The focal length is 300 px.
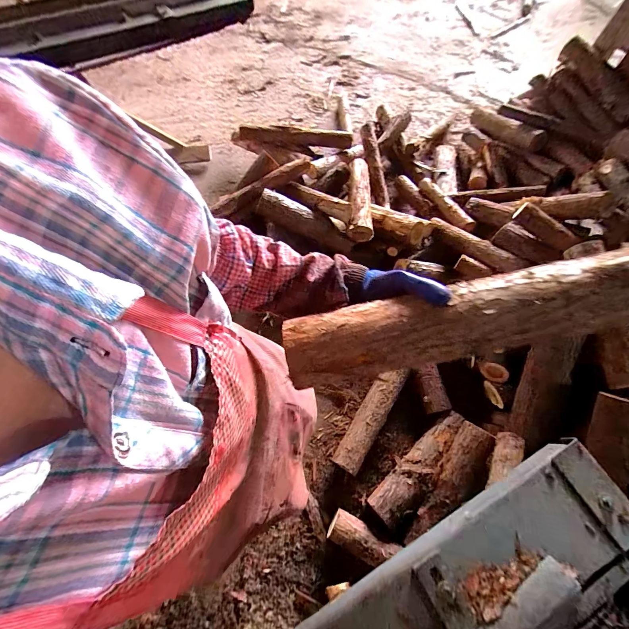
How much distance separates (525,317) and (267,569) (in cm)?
128.2

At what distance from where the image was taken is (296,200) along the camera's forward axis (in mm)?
1547

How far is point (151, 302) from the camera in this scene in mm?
209

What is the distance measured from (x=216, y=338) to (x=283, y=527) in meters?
1.208

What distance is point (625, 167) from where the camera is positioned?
1334 millimetres

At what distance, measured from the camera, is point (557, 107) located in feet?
5.557

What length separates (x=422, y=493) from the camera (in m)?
1.123

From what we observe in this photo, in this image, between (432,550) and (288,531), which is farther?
(288,531)

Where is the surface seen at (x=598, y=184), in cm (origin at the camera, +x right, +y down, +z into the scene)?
(133.9, -61.1, 142.3)

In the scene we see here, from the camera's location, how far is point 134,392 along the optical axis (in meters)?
0.199

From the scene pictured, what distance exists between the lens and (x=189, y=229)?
0.705 feet

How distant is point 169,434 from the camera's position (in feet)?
0.698

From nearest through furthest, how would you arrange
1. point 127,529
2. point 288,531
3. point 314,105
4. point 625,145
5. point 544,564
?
point 127,529, point 544,564, point 288,531, point 625,145, point 314,105

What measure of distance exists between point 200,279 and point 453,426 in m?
1.275

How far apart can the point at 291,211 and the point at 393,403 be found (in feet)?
3.381

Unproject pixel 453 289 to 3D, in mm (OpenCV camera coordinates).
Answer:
(171, -31, 372)

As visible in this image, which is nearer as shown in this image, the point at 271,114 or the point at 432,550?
the point at 432,550

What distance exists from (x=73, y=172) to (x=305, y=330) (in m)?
0.255

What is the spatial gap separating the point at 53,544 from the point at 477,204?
5.745ft

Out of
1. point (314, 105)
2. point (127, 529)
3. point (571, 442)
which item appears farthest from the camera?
point (314, 105)

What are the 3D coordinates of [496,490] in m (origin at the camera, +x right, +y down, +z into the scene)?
(0.272, 0.262, 0.450)

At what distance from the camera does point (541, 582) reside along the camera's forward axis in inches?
15.36

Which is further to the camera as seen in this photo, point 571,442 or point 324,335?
point 571,442
